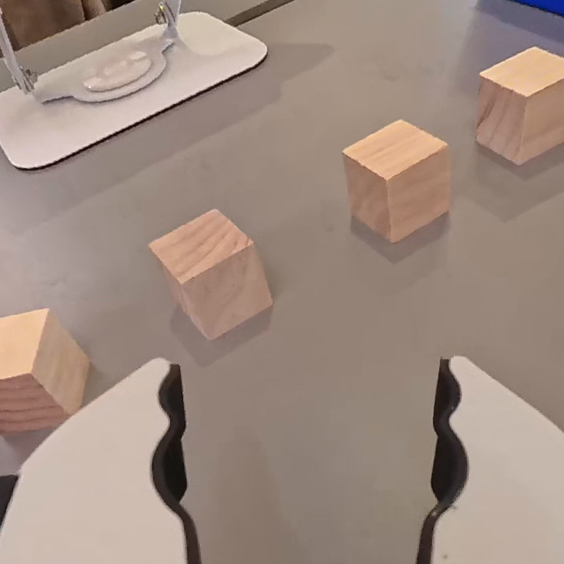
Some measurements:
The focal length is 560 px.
Report the depth value at the spot at 562,397. Report lengths in inches. Reply in plain English.
In camera coordinates, the spot at 562,397 has a depth of 8.3 in.
Identify whichever of the spot at 146,191 and the spot at 518,437 lies farther from the camera. Reply in plain English.
Of the two, the spot at 146,191 and the spot at 518,437, the farther is the spot at 146,191.
what's the real distance the spot at 146,191 to the spot at 134,68
Report lengths in inches. Reply in plain English.
The segment joining the spot at 146,191 and the spot at 134,68 has a length of 6.8 in.
